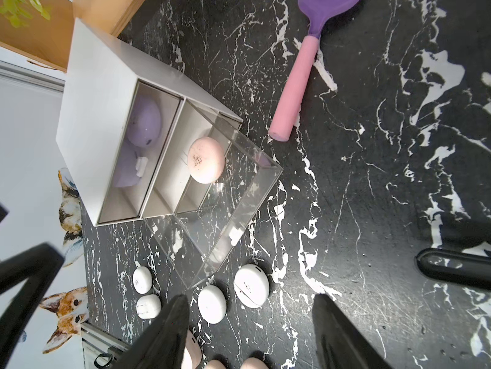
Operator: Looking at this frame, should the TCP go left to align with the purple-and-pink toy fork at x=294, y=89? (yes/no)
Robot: no
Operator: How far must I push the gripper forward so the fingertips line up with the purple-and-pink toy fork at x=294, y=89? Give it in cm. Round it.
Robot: Around 18 cm to go.
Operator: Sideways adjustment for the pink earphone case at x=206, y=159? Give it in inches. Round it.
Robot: Should be 2 in left.
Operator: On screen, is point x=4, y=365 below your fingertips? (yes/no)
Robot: Yes.
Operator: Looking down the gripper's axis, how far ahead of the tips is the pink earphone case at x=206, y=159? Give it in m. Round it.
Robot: About 0.16 m.
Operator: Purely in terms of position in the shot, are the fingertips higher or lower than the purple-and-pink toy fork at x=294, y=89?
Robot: The fingertips are lower in the shot.
